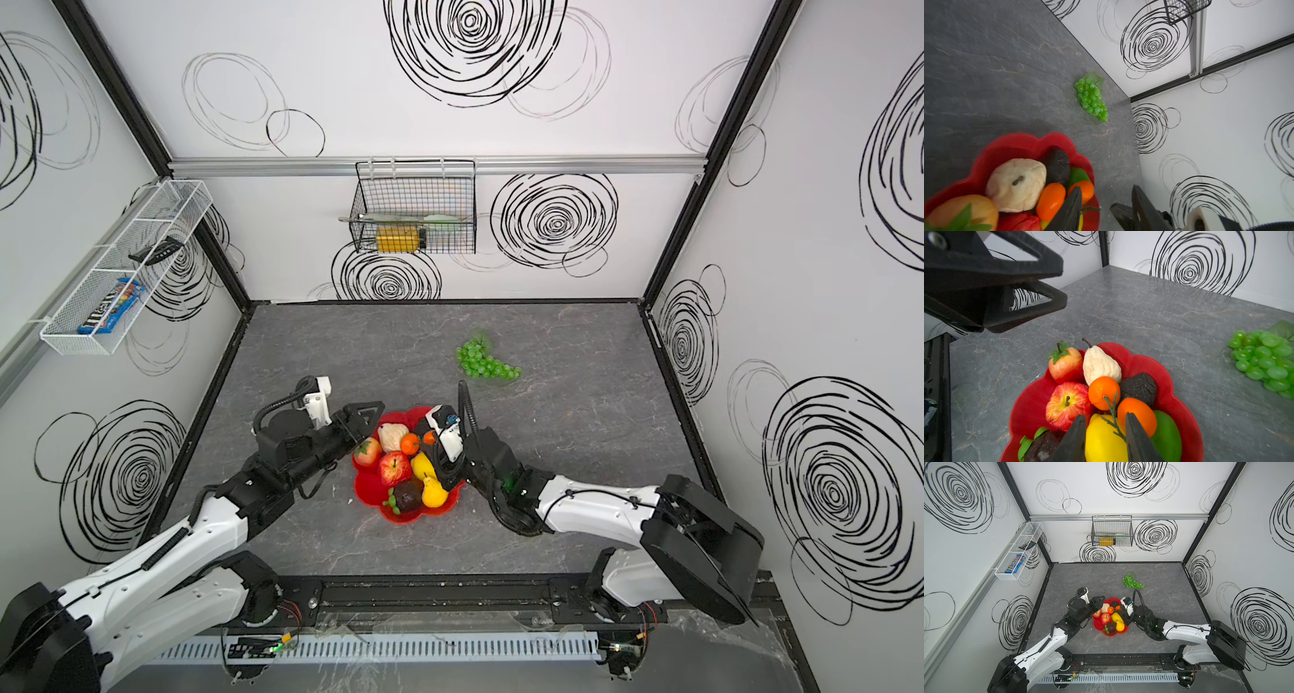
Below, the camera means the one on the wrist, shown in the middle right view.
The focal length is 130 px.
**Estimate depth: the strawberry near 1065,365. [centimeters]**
20 cm

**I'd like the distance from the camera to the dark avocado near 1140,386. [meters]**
0.19 m

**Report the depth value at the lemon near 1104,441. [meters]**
0.15 m

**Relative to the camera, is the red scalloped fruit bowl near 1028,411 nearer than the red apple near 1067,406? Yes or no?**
no

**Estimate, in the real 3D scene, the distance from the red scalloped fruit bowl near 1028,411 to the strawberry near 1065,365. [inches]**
4 in

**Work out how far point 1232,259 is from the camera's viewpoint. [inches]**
15 in

